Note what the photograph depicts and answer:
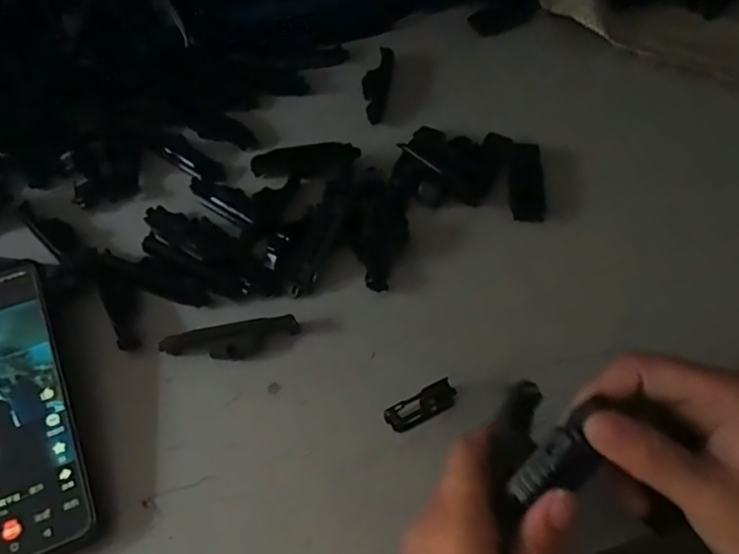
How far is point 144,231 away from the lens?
1.227ft

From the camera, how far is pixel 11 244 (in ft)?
1.239

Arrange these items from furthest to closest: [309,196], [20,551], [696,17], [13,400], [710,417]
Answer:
[696,17] → [309,196] → [13,400] → [20,551] → [710,417]

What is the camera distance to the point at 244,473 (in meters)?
0.300

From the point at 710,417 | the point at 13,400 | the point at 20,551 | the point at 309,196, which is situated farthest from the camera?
the point at 309,196

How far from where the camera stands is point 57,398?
0.303 metres

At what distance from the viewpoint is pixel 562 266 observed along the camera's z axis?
0.358 m

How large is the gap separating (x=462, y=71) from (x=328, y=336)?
0.855ft

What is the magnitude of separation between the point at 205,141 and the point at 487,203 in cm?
21.7

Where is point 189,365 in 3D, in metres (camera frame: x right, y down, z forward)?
(-0.108, 0.053, 0.330)

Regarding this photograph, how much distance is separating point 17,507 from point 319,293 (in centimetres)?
19.4

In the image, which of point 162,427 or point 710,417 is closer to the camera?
point 710,417

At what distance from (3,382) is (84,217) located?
0.425 feet

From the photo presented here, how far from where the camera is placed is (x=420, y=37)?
1.574ft

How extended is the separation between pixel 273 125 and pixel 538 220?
0.212m

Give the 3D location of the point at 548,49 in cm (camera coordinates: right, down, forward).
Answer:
(14.8, -18.9, 45.6)

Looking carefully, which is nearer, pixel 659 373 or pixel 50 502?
pixel 659 373

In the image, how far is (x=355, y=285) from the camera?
0.350 metres

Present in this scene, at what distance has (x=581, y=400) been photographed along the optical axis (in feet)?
0.765

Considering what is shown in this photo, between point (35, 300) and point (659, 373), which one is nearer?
point (659, 373)

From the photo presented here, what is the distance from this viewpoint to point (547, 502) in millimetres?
218

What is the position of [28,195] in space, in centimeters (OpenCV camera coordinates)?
(-24.0, -5.7, 38.8)

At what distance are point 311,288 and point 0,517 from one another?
0.658 ft
